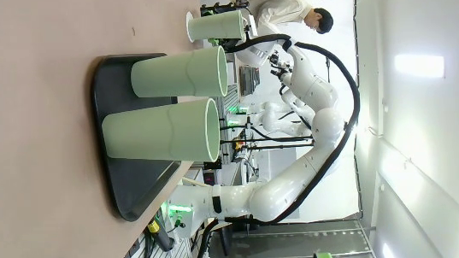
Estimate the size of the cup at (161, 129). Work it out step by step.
True span ≈ 16.8 cm
Edges: (102, 129), (219, 129)
Apparent span = 219 − 102 = 117 px
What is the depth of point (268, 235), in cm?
498.3
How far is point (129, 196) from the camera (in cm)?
48.8
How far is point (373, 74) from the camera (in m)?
3.860
